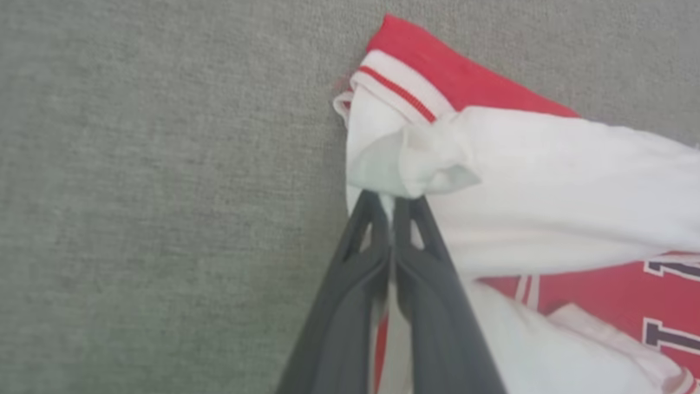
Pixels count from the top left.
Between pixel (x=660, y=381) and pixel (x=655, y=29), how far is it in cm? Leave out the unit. 19.5
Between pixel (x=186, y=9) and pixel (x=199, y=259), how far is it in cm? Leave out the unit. 9.1
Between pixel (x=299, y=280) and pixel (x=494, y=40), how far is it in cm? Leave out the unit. 13.9
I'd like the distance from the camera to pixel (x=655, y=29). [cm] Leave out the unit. 22.3
